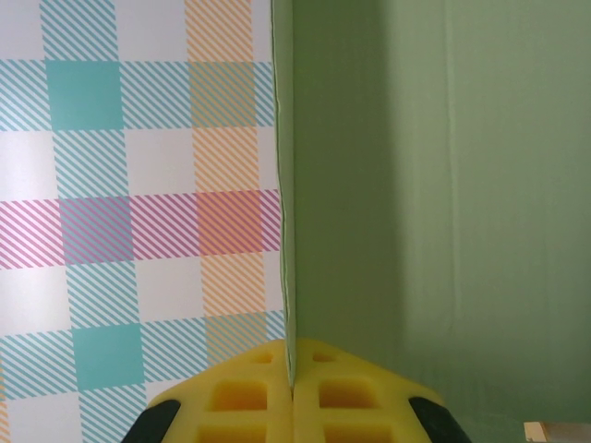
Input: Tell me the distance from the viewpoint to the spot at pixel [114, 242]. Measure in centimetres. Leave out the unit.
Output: 48.5
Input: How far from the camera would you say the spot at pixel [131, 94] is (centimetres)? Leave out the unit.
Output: 47.5
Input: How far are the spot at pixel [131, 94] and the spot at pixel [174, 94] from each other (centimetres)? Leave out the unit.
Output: 5.4
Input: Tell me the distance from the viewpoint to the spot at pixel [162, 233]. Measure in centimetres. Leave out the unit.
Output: 49.4
